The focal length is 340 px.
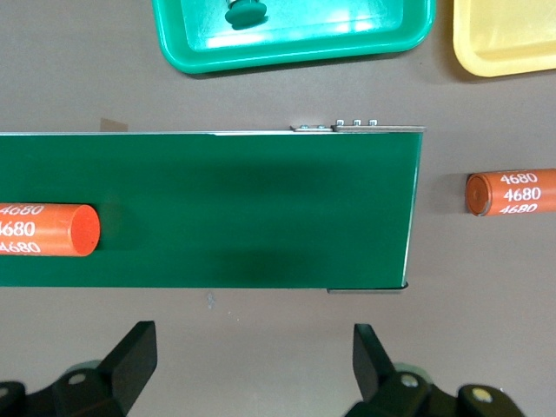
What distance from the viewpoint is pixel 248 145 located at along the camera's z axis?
0.290 meters

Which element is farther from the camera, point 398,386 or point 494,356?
point 494,356

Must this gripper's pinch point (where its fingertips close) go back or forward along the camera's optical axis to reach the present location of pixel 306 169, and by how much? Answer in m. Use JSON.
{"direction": "forward", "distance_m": 0.132}

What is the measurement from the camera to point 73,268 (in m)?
0.325

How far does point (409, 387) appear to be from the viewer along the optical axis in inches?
3.96

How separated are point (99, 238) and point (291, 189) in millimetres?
187

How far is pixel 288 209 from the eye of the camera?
306 mm

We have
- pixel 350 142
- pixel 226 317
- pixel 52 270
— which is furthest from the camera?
pixel 226 317

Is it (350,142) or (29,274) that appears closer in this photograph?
(350,142)

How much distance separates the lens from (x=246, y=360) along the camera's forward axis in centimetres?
44.3

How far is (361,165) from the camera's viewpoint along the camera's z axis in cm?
29.5

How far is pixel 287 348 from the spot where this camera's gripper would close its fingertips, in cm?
29.9

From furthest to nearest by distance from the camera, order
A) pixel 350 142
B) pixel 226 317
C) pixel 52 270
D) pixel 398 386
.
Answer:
pixel 226 317 → pixel 52 270 → pixel 350 142 → pixel 398 386

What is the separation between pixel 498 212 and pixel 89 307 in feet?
1.602

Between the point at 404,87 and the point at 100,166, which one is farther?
the point at 404,87

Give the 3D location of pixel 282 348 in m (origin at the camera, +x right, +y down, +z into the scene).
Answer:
(0.003, 0.181, 0.437)

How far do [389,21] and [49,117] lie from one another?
1.189ft

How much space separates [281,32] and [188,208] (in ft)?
0.632

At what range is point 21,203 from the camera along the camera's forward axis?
0.302m

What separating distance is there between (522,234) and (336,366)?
279 mm

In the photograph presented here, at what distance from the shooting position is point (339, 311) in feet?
1.372

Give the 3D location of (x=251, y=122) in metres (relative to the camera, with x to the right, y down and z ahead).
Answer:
(-0.030, -0.092, 0.353)

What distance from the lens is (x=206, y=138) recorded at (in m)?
0.288

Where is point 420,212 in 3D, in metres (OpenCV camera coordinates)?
(0.158, 0.003, 0.379)

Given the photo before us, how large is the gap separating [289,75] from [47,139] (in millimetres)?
230

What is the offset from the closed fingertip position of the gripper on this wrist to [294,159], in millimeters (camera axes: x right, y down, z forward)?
(23, -104, 129)

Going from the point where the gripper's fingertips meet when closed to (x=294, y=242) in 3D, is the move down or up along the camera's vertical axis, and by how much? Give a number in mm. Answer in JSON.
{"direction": "up", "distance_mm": 29}
